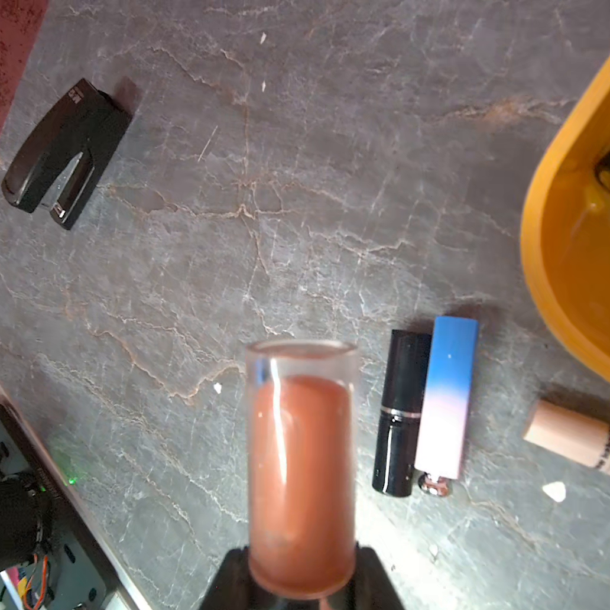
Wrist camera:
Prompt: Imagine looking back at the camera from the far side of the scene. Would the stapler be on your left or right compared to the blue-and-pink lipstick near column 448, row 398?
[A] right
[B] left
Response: [A]

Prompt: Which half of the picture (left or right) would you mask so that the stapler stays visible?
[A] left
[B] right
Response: [B]

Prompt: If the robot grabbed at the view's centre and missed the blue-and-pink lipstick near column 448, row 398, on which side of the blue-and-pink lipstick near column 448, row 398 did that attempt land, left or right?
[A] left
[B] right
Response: [A]

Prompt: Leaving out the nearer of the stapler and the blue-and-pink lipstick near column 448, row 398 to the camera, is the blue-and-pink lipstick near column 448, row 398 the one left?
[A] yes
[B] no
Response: [B]

